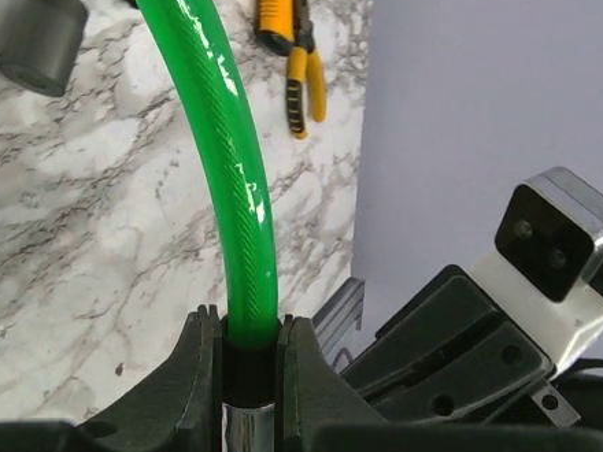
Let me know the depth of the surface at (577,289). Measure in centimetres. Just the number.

21.9

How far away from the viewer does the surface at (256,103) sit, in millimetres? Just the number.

451

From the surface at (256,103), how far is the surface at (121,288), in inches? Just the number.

7.7

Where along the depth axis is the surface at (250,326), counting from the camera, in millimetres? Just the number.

124

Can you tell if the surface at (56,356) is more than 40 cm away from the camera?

no

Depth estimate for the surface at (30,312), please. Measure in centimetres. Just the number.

28.0

